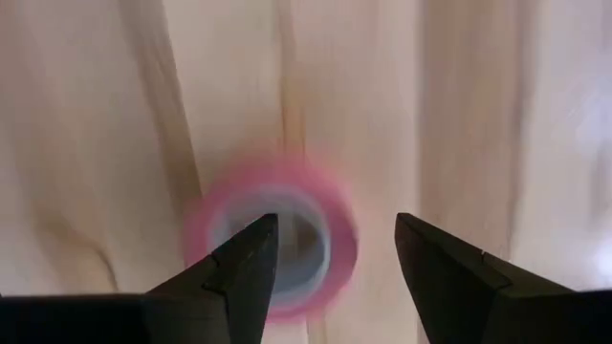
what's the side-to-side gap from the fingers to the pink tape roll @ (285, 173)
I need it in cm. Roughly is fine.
Left 2 cm.
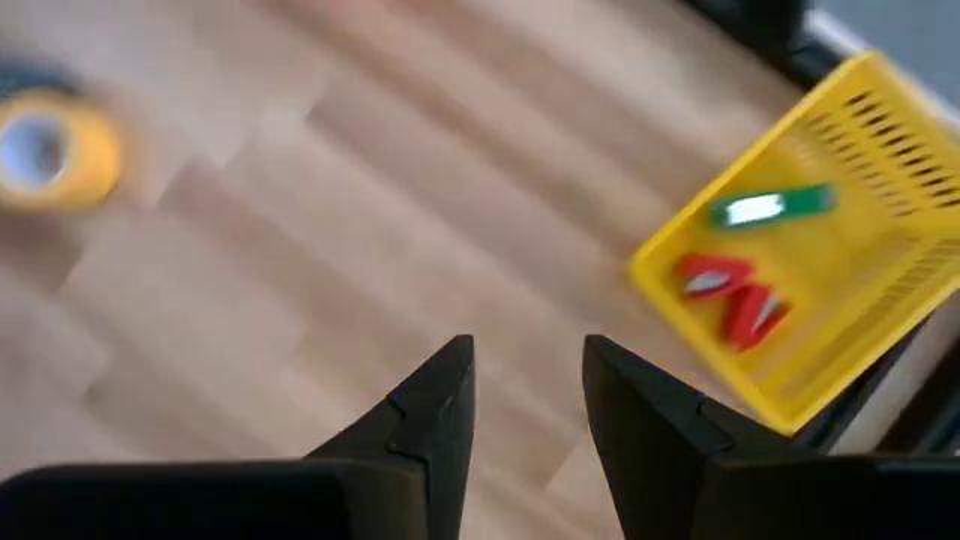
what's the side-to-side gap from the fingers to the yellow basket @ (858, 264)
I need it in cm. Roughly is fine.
Right 20 cm.
